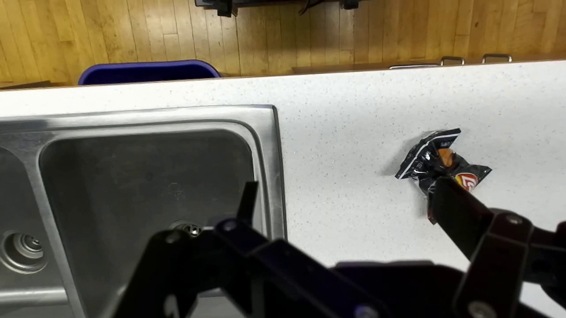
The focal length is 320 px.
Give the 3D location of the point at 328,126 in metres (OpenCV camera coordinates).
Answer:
(0.069, -0.047, 0.521)

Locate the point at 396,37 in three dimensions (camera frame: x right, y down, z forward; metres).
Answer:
(0.441, -0.471, 1.290)

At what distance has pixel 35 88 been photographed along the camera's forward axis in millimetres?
506

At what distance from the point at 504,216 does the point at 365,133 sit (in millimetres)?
420

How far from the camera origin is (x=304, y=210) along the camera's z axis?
568 mm

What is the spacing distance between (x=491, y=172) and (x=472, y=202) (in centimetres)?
50.0

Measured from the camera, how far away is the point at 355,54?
4.297 feet

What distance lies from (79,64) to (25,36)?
219mm

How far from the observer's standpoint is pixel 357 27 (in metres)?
1.28

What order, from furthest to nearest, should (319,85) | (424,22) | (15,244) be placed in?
(424,22) > (15,244) > (319,85)

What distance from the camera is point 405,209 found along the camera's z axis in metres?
0.57

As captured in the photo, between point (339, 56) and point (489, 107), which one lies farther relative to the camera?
point (339, 56)

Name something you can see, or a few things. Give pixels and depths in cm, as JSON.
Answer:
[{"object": "packet", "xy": [427, 166], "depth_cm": 48.4}]

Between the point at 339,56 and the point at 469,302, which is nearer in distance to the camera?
the point at 469,302

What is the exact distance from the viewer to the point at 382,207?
0.57 meters

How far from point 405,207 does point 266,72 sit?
92.1cm

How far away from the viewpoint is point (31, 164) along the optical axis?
0.54 m

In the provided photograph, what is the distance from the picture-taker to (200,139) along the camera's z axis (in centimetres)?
65.6
